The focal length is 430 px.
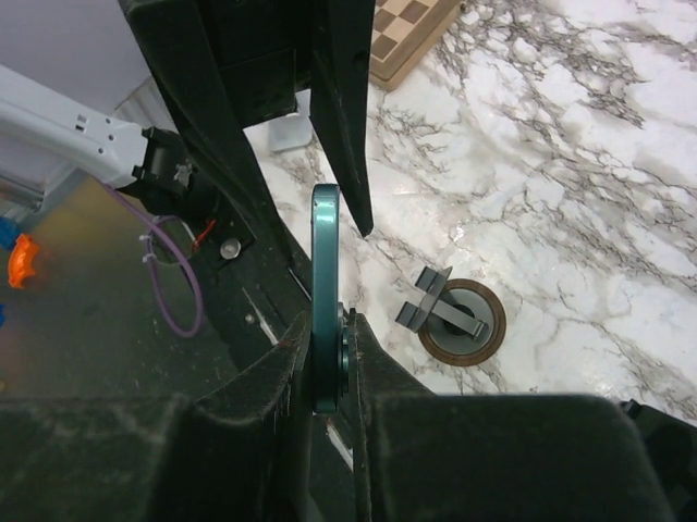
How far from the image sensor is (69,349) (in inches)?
24.61

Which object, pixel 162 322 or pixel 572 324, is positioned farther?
pixel 162 322

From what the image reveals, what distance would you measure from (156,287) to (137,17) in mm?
519

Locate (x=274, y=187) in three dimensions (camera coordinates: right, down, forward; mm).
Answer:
(-105, -104, 585)

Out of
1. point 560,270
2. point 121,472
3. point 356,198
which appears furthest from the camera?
point 560,270

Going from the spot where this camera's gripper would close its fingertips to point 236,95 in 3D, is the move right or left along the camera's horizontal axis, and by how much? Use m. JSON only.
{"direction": "left", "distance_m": 0.047}

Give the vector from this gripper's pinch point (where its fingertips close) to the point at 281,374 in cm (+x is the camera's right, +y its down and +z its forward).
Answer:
(-0.8, 0.4, -6.0)

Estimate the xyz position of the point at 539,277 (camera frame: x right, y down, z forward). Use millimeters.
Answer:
(198, 15, 448)

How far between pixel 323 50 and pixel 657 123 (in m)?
0.439

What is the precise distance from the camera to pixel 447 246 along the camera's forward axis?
48.8 cm

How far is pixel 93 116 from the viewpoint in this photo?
0.428 meters

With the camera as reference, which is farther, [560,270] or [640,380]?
[560,270]

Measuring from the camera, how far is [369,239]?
0.520m

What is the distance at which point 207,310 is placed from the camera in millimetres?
566

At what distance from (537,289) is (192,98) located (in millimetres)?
395

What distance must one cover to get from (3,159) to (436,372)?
2.436ft

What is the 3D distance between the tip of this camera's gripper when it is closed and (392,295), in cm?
34.9

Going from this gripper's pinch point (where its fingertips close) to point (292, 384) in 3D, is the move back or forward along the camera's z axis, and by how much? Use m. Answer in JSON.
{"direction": "back", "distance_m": 0.063}

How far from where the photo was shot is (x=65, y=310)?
0.647 meters

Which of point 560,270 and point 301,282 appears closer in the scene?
point 560,270

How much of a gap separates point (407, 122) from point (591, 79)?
214 mm

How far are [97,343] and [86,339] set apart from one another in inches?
0.91

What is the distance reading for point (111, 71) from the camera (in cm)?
68.3

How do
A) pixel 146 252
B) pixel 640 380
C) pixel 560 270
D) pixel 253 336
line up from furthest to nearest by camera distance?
pixel 146 252
pixel 253 336
pixel 560 270
pixel 640 380

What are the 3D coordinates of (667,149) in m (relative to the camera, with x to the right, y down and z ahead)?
(0.328, -0.119, 0.439)

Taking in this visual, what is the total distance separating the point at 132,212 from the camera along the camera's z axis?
651 millimetres

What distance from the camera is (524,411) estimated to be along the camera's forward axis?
33 mm
